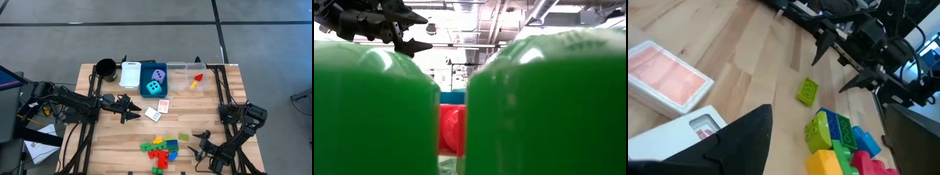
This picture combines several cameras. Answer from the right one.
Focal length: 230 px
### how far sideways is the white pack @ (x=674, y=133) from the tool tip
Left 14.0 cm.

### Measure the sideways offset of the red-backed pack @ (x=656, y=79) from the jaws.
Left 17.7 cm.

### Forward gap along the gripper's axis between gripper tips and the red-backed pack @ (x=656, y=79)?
13.2 cm.

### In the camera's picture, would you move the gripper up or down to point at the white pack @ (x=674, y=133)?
Down.

